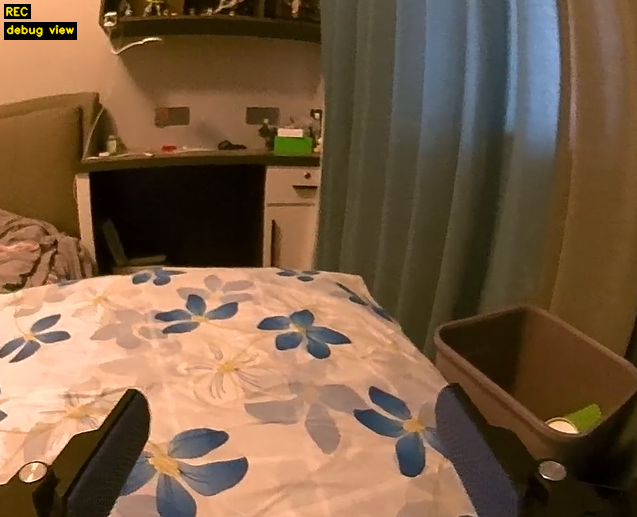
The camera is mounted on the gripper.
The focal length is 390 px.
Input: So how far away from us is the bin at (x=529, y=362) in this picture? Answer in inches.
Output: 21.0
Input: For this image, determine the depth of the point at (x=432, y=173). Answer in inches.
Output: 34.3
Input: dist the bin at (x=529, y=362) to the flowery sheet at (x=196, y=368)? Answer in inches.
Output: 19.2
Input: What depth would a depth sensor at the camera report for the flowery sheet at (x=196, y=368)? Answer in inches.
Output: 13.4
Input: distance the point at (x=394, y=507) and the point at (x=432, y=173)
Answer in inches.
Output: 30.4
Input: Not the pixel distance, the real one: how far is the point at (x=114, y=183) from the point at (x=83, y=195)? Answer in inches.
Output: 12.1
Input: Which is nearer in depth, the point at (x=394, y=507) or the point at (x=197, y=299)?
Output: point at (x=394, y=507)
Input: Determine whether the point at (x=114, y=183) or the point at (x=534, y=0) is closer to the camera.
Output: point at (x=534, y=0)
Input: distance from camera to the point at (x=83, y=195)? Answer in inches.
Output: 48.1
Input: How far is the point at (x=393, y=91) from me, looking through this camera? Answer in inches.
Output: 38.4
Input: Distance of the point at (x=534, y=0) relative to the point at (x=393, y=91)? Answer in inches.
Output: 19.1
